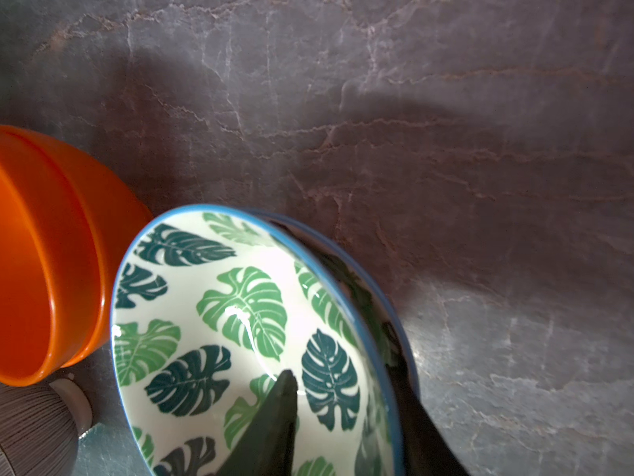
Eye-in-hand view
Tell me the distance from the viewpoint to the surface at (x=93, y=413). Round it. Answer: about 25 cm
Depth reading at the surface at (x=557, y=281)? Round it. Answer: about 11 cm
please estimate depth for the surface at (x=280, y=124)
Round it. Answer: about 14 cm
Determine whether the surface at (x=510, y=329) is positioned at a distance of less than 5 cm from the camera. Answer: no
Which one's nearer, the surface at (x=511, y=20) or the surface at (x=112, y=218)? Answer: the surface at (x=511, y=20)
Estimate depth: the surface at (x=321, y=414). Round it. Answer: about 13 cm
